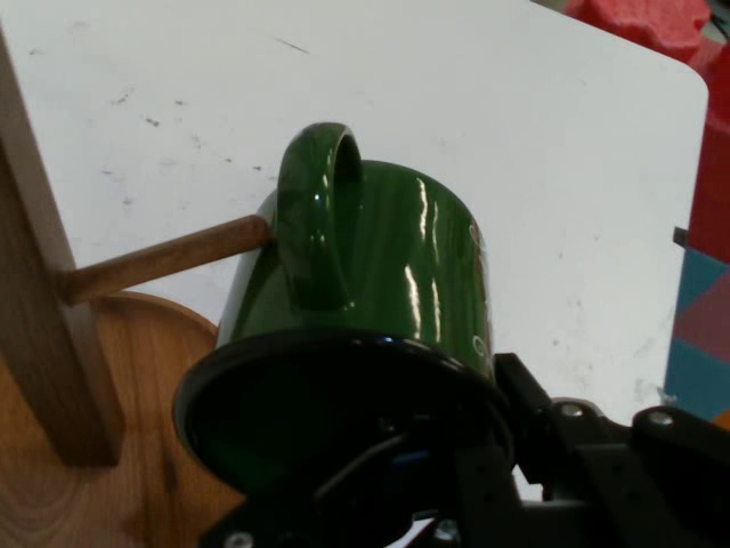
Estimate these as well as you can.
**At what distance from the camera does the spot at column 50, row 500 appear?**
Looks like 301 mm.

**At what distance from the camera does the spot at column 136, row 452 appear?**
Looks like 318 mm.

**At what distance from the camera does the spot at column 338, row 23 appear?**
Looks like 527 mm.

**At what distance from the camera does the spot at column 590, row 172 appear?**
Looks like 482 mm.

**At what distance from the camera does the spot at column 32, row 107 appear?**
Looks like 429 mm.

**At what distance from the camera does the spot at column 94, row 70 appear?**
Looks like 455 mm.

